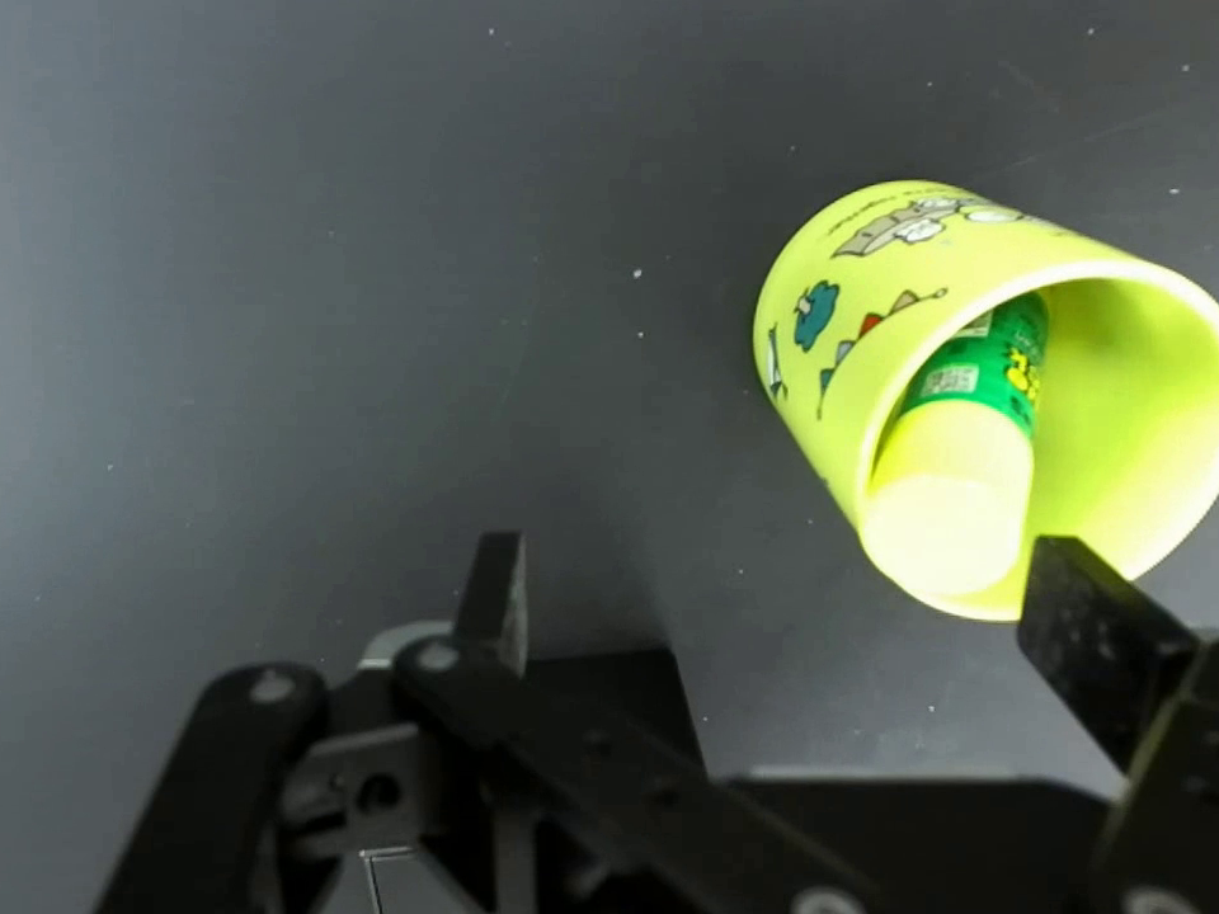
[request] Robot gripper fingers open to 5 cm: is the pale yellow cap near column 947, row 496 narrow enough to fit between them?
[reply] Yes
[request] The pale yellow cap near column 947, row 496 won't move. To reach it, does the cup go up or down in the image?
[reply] Down
